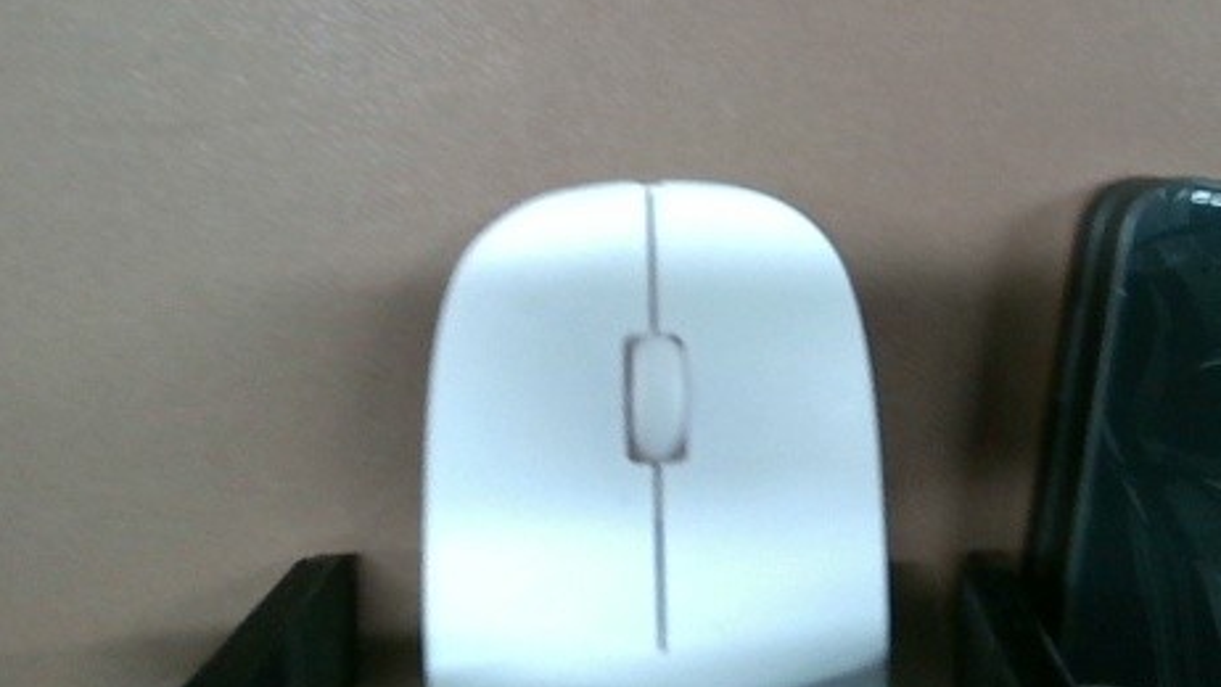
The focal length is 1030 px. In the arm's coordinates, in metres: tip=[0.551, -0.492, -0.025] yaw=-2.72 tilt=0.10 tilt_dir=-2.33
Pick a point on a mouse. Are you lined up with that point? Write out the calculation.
Mouse: pixel (656, 482)
Spot straight below the gripper: (657, 588)
Error right in the image ≈ -0.001 m
Error up in the image ≈ 0.030 m
Image right, in the arm's axes = (cos(yaw), sin(yaw)) = (cos(-2.72), sin(-2.72)) = (-0.912, -0.409)
Image up, in the arm's axes = (-sin(yaw), cos(yaw)) = (0.409, -0.912)
Move = error right · image right + error up · image up = -0.001 · (-0.912, -0.409) + 0.030 · (0.409, -0.912) = (0.013, -0.027) m
Target = tip + move = (0.551, -0.492) + (0.013, -0.027) = (0.564, -0.519) m
Length of the move = √(0.013² + (-0.027)²) = 0.030 m
Lined up (within 0.02 m)? 0.030 ≥ 0.02, so no
